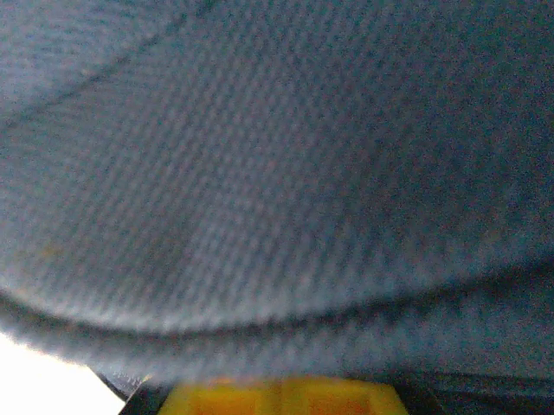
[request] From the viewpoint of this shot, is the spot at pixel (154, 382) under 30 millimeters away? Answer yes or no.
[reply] No
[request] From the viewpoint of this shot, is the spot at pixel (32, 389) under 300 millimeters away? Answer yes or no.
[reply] Yes
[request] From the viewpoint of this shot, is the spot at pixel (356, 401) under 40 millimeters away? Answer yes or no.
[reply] No
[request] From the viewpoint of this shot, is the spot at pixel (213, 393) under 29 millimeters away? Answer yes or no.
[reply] No
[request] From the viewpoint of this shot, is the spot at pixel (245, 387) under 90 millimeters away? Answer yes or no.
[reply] Yes
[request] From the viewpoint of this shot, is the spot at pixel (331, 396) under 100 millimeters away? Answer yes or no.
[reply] Yes
